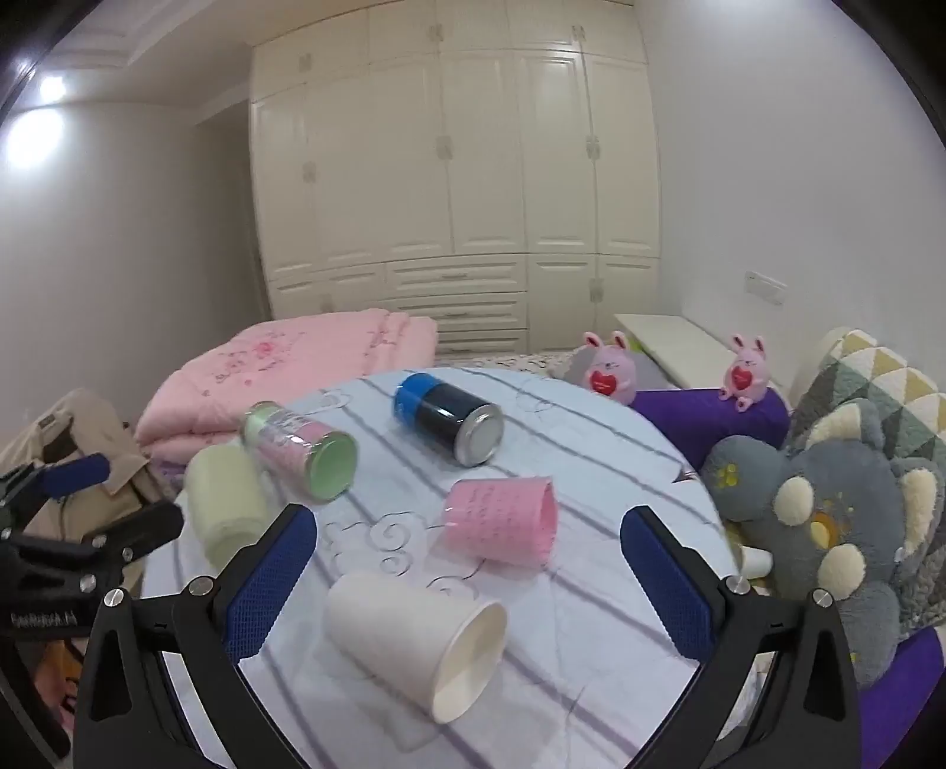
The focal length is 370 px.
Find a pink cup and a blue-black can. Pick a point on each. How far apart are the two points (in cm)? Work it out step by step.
Pink cup: pixel (504, 519), depth ≈ 22.4 cm
Blue-black can: pixel (465, 423), depth ≈ 32.5 cm
Gap in the image plane ≈ 6.2 cm
Depth gap = 32.5 - 22.4 = 10.1 cm
Straight-line distance = √(gap in the image plane² + depth gap²) = √(6.2² + 10.1²) = 11.9 cm
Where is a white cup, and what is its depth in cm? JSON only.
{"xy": [431, 645], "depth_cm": 13.4}
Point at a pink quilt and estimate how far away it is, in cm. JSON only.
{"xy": [277, 361], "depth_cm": 113.4}
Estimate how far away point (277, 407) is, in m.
0.362
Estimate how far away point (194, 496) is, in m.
0.236
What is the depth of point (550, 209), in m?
1.706
